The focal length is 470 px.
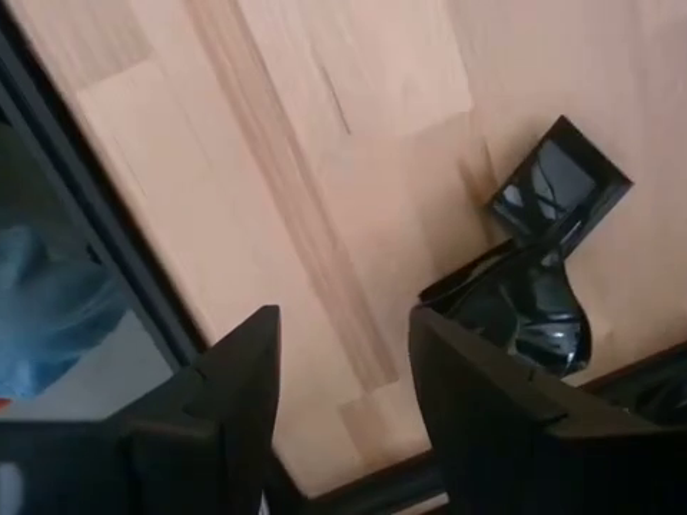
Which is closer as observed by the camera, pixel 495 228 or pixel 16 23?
pixel 16 23

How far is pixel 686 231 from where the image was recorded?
31.0 cm

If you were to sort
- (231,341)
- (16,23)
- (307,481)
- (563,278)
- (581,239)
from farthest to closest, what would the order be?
(307,481)
(581,239)
(563,278)
(16,23)
(231,341)

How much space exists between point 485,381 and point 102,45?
0.23 m

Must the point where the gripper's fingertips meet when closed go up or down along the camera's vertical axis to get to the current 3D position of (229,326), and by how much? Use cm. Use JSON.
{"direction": "down", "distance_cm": 2.4}

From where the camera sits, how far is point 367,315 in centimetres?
29.5

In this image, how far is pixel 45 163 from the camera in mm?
221

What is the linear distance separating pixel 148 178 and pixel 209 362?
190mm

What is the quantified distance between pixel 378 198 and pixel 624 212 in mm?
155

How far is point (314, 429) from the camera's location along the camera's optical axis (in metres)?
0.32

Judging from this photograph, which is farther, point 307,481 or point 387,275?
point 307,481

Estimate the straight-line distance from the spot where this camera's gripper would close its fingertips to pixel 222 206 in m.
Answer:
0.16

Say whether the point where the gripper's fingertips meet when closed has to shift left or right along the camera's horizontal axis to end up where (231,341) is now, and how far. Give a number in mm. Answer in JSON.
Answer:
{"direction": "left", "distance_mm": 22}

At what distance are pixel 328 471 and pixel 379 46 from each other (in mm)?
278

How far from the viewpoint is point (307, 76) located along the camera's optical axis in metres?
0.23

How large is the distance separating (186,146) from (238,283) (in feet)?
0.28

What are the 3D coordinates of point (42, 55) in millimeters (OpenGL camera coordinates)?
(-142, 96, -207)

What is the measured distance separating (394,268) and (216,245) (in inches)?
4.20

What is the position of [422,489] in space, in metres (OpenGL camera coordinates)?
(0.055, -0.162, -0.328)

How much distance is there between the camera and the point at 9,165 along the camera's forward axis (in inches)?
9.91

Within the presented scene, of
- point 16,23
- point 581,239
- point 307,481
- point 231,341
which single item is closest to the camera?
point 231,341

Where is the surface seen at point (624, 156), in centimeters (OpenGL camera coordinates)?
(16.5, 5.9, -28.5)

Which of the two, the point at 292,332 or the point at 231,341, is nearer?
the point at 231,341

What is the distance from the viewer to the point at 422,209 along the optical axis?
0.28 metres

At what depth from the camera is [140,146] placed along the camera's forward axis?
0.749ft

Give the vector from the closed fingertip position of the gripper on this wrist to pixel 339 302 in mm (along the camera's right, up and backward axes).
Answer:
(-5, -10, -179)

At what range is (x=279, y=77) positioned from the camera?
0.754 ft
